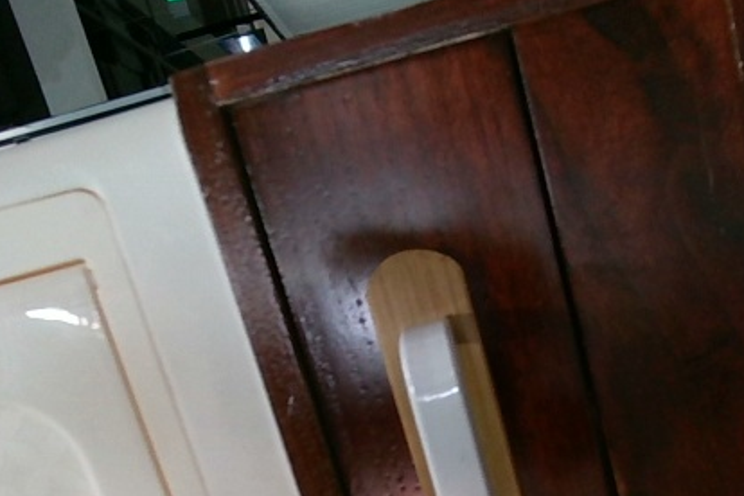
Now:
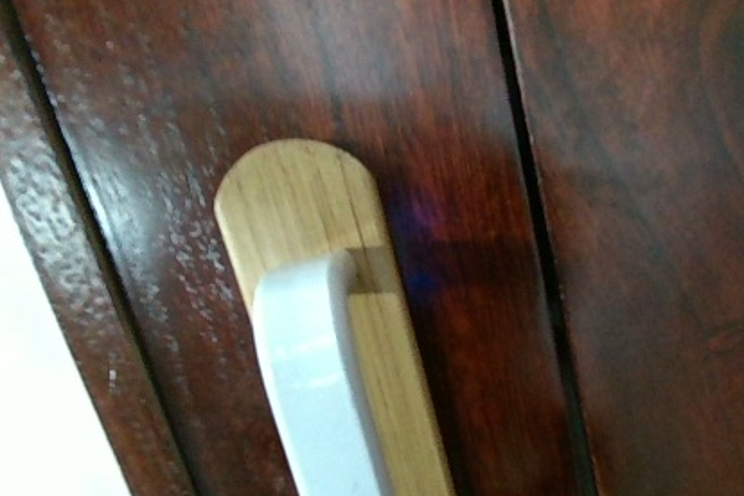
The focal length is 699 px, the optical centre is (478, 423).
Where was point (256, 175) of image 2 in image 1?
[391, 271]
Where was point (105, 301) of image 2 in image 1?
[289, 352]
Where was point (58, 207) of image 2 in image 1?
[266, 294]
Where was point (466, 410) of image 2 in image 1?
[523, 420]
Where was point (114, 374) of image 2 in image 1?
[291, 401]
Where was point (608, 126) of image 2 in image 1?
[610, 235]
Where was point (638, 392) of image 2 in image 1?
[638, 405]
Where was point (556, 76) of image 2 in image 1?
[576, 206]
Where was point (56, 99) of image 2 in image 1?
[270, 231]
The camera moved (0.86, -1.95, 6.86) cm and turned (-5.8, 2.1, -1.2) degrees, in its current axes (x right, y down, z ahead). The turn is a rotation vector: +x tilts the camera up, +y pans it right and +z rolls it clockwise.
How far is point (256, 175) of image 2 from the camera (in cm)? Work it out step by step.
Match in image 1: (391, 271)
Lens distortion: small
Corrected for the turn = (391, 271) rotated by (5.8, -2.1, 1.2) degrees = (366, 192)
Shift in x = 366 − 256 = 110 px
Pixels from centre = 366 − 478 = -112 px
Depth = (focal length × move right − pixels from centre × move ahead) / shift = (699 × 0.86 − (-112) × 6.86) / 110 = (601.14 − (-768.32)) / 110 = 1369.46 / 110 = 12.4 cm
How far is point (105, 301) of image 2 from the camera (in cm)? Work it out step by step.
Match in image 1: (289, 352)
Lens distortion: small
Corrected for the turn = (289, 352) rotated by (5.8, -2.1, 1.2) degrees = (260, 274)
Shift in x = 260 − 105 = 155 px
Pixels from centre = 260 − 478 = -218 px
Depth = (focal length × move right − pixels from centre × move ahead) / shift = (699 × 0.86 − (-218) × 6.86) / 155 = (601.14 − (-1495.48)) / 155 = 2096.62 / 155 = 13.5 cm
